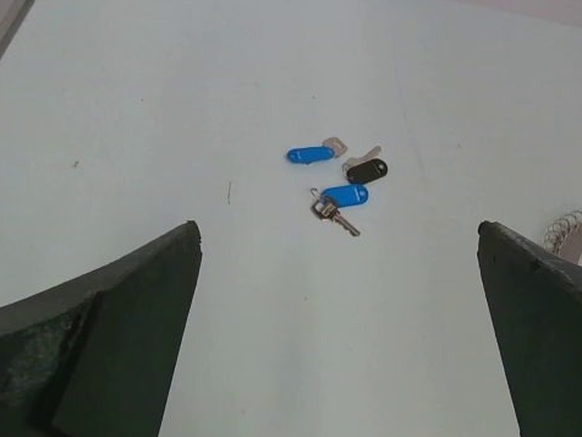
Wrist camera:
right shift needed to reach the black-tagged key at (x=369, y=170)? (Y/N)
Y.
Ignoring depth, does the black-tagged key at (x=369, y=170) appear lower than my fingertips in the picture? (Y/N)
N.
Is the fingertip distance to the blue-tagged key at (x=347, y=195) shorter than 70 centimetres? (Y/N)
Y.
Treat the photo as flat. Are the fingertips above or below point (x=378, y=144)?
Below.
